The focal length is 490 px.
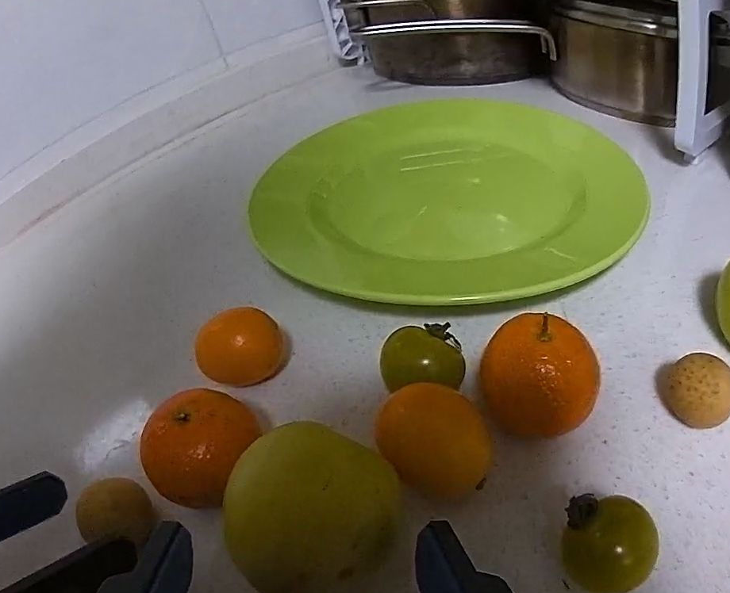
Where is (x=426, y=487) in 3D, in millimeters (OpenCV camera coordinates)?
(18, 54, 131)

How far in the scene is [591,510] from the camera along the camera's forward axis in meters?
0.109

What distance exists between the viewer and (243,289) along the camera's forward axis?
0.796ft

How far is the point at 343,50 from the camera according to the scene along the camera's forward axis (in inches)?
20.12

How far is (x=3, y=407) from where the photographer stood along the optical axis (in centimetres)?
21.5

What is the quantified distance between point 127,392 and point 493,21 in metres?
0.387

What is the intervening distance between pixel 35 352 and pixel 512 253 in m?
0.270

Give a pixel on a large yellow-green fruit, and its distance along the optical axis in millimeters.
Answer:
[313,524], 100 millimeters

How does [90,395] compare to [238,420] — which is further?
[90,395]

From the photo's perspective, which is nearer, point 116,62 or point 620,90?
point 620,90

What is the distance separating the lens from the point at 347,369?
19.0cm

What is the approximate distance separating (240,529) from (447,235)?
0.567 feet

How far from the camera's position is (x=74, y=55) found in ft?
1.234

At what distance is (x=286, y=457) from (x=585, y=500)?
0.260 feet

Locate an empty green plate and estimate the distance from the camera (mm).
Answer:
[448,203], 259 mm

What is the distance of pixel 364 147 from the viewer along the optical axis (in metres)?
0.318

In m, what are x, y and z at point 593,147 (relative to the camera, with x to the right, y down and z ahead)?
(0.137, -0.095, 0.264)

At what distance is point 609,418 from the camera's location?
0.153 meters

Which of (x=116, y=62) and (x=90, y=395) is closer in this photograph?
(x=90, y=395)
